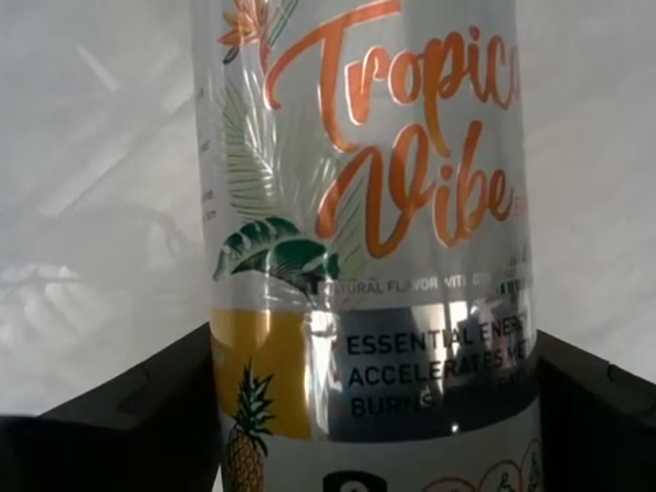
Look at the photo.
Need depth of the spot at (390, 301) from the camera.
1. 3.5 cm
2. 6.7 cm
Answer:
2.
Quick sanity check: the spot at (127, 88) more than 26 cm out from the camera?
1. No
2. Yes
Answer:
1.
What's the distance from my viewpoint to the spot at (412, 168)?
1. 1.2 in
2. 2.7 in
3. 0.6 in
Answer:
2.
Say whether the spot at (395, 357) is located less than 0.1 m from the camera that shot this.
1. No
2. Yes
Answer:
2.
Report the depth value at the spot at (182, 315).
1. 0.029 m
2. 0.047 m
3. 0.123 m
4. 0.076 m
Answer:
3.
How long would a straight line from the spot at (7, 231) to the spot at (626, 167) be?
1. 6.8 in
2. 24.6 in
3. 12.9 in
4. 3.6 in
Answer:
1.
